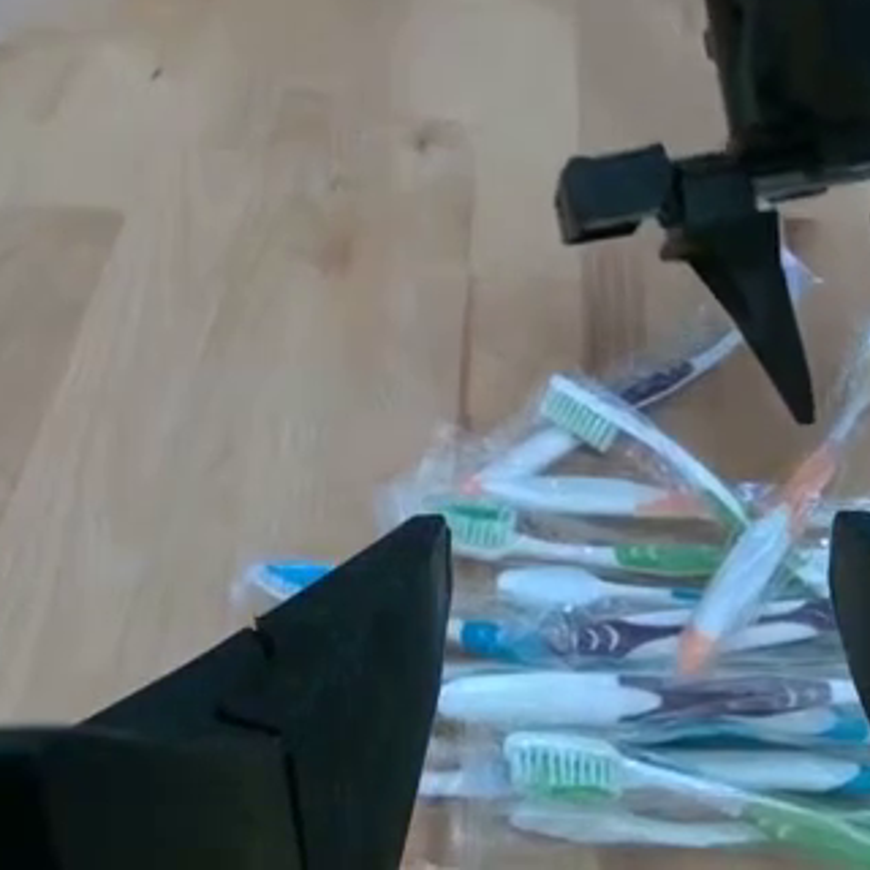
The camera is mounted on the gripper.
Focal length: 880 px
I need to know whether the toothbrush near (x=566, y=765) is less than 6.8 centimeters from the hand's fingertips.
no
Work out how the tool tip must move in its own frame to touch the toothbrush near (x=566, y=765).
0.7 centimeters to the left, then 10.7 centimeters down, then 7.7 centimeters forward
